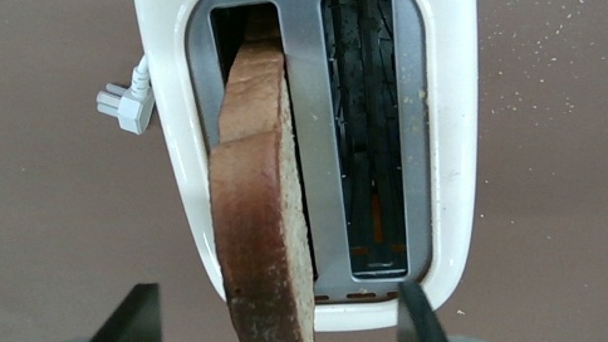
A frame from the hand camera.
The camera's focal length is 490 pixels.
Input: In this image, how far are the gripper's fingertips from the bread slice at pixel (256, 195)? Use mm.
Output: 53 millimeters
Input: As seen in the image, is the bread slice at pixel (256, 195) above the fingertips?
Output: yes
